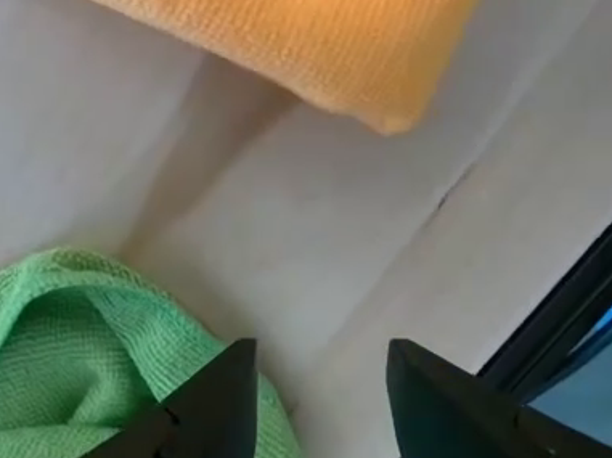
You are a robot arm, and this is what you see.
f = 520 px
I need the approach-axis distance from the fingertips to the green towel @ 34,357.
1.5 inches
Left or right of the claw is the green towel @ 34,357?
left
